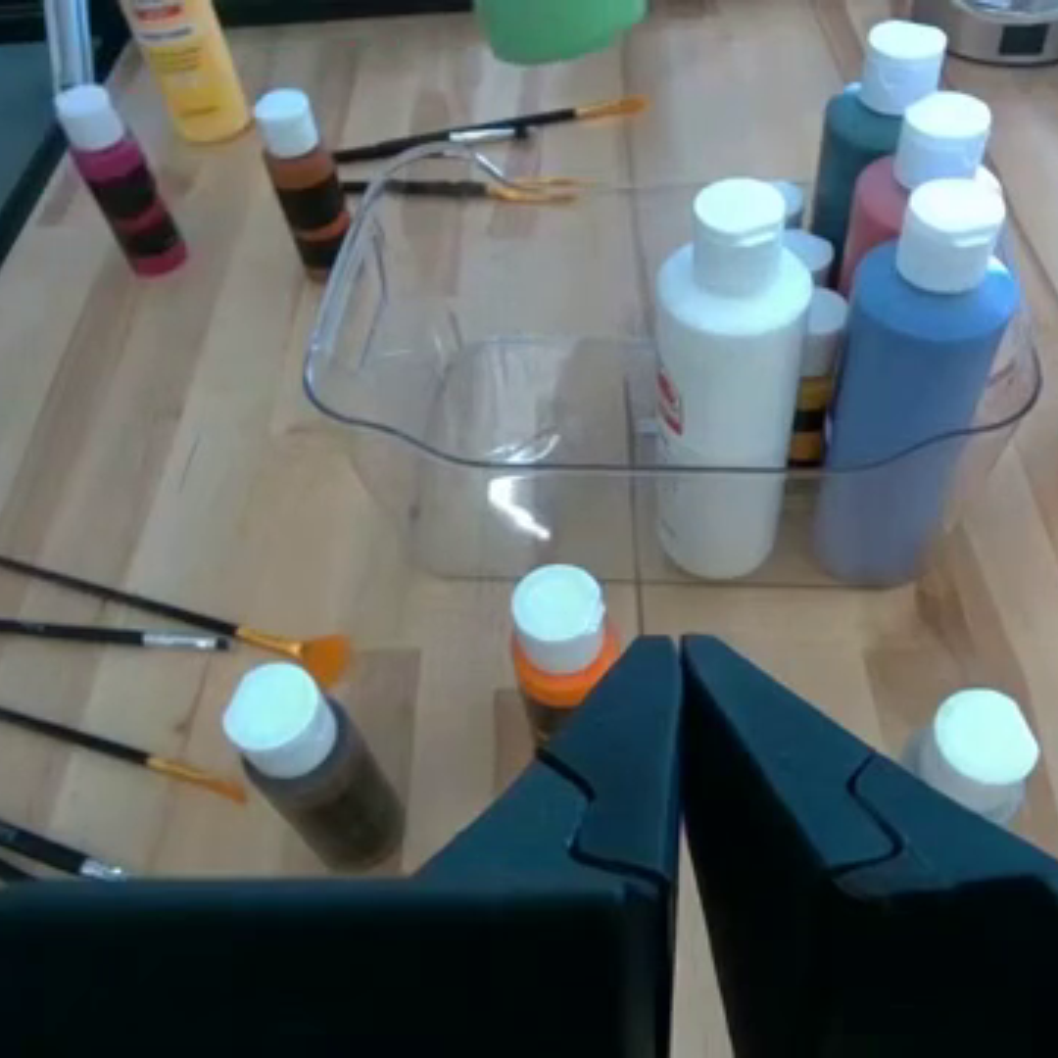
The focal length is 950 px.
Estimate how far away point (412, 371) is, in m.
0.48
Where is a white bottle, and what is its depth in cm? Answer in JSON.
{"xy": [736, 280], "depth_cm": 28.0}
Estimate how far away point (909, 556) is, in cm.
37.3
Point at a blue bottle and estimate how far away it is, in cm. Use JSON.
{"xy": [933, 295], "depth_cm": 28.0}
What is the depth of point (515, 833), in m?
0.06
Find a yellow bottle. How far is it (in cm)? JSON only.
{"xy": [201, 89], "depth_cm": 59.7}
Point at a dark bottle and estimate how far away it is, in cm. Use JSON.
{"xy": [310, 765], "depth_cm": 26.7}
